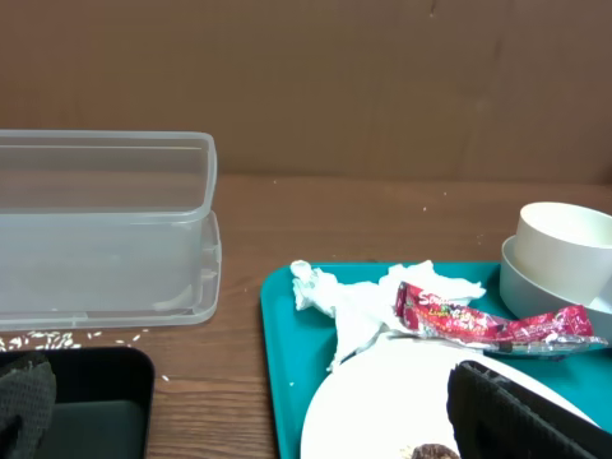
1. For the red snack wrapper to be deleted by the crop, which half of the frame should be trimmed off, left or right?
right
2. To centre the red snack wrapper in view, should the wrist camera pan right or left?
right
